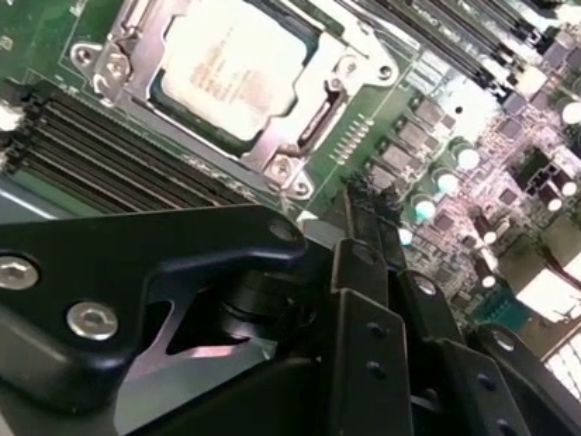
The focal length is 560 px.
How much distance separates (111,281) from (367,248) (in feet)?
0.205

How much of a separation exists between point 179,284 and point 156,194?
0.474 ft

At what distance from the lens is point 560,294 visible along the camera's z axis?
0.696ft

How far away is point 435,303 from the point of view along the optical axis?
11.7 cm

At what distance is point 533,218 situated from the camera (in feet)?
0.754

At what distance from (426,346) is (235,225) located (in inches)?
1.66

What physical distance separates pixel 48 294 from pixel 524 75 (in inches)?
6.67

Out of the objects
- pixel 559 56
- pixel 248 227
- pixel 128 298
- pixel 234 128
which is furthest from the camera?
pixel 234 128

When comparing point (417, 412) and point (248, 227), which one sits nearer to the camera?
point (417, 412)

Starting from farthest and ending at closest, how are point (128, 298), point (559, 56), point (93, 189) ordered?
point (93, 189) → point (559, 56) → point (128, 298)

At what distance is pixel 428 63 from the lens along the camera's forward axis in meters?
0.204

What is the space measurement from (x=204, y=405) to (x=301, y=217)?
0.546 ft

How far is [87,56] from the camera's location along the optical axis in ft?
0.687

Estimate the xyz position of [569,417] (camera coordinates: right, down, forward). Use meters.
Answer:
(0.050, 0.036, 0.095)

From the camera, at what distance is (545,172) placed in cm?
21.0

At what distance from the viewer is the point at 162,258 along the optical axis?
0.089 metres

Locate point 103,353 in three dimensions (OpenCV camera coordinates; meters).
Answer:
(-0.023, 0.017, 0.068)

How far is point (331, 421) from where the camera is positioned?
0.224ft

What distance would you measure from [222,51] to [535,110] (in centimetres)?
11.8

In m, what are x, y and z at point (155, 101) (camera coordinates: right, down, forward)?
(-0.049, -0.042, 0.211)

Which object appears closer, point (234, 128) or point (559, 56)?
point (559, 56)

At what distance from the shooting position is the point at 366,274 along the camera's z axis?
0.113 meters
